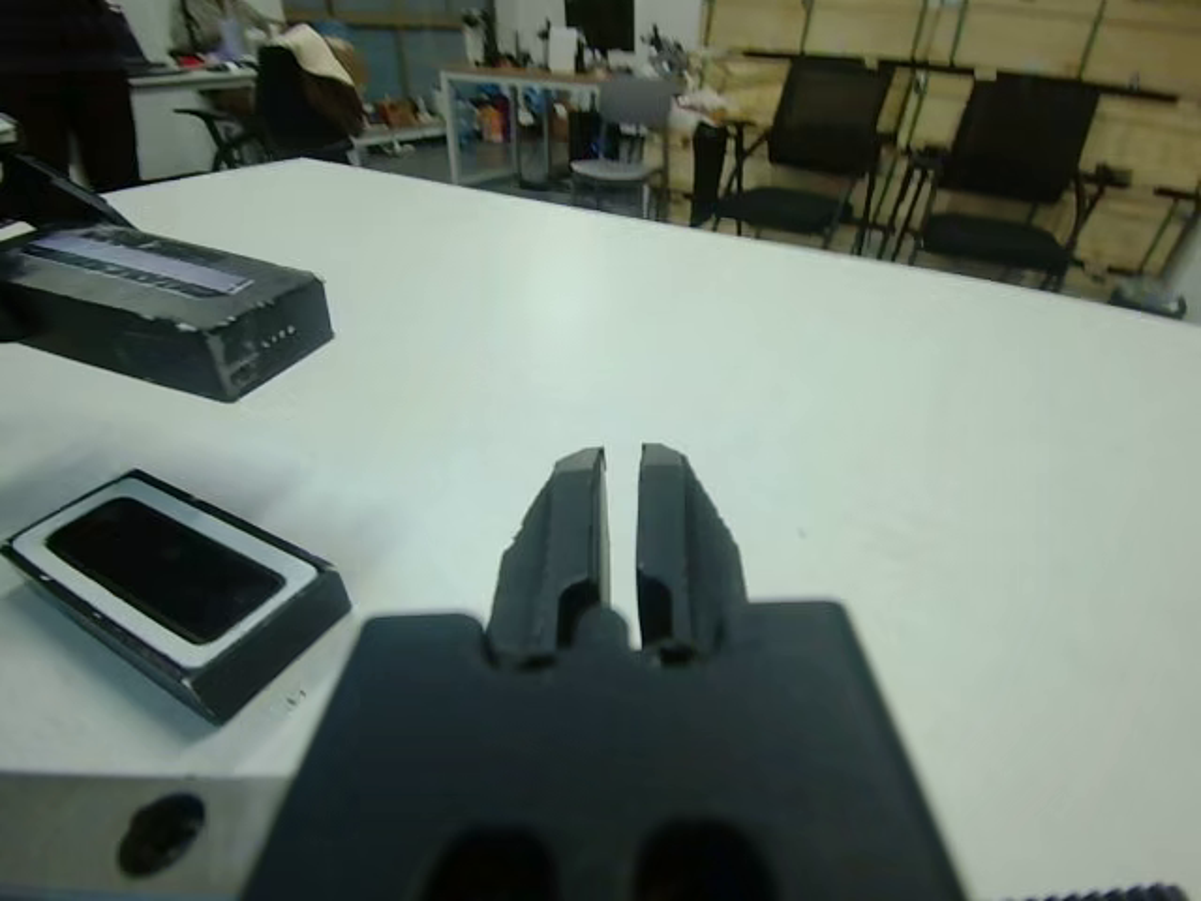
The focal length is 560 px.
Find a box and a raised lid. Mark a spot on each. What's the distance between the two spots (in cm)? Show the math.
Box: at (284, 620), depth ≈ 16.6 cm
Raised lid: at (160, 310), depth ≈ 16.2 cm
Offset across the image ≈ 9.8 cm
Depth offset = 16.6 − 16.2 = 0.4 cm
Distance = √(offset across the image² + depth offset²) = √(9.8² + 0.4²) = 9.8 cm
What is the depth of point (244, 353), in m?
0.168
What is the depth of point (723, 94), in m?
2.923
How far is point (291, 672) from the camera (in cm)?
17.1
